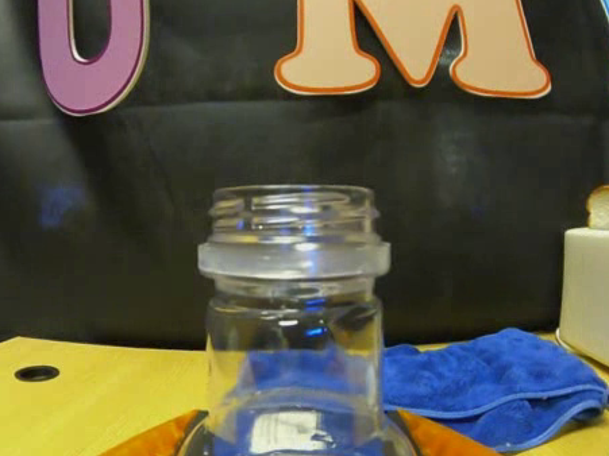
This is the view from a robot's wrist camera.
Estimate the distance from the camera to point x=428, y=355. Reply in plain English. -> The distance from the camera to point x=428, y=355 is 0.377 m.
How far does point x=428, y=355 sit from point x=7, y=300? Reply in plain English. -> The distance from point x=7, y=300 to point x=428, y=355 is 0.576 m.
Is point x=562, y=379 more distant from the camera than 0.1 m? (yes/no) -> Yes
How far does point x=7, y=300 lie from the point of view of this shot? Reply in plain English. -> The image puts point x=7, y=300 at a depth of 0.524 m.
